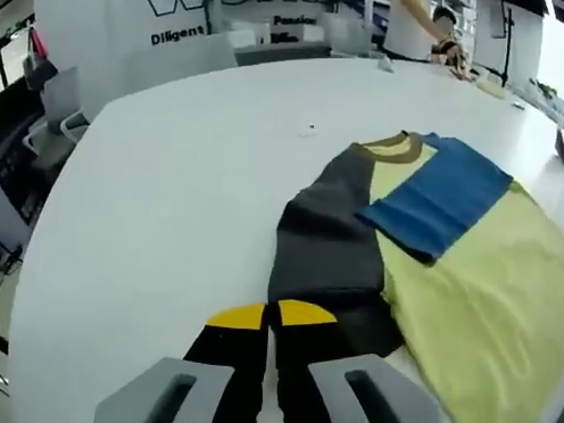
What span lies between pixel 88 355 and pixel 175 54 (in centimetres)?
98.5

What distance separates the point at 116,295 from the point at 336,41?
2278 millimetres

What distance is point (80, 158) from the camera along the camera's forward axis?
14.03 inches

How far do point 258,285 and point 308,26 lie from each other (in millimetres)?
2328

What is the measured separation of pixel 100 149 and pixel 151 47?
2.085 m

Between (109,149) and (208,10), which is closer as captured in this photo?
(109,149)

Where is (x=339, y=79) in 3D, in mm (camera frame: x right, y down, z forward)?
(174, -381, 613)

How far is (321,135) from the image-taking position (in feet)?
1.172

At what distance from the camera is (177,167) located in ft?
1.012

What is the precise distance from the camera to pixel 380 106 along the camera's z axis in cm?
45.8

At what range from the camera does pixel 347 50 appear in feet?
5.579

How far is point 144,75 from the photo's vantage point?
27.86 inches

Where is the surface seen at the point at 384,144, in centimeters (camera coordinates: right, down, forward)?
(15.6, -9.6, 32.8)

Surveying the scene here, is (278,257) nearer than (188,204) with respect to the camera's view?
Yes

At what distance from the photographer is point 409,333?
5.64 inches

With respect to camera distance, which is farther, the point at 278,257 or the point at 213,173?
the point at 213,173

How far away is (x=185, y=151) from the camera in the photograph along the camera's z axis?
33.7cm

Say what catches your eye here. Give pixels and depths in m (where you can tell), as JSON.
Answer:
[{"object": "T-shirt", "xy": [487, 296]}, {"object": "white table", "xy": [180, 171], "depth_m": 0.303}, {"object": "person", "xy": [413, 11], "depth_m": 0.773}]
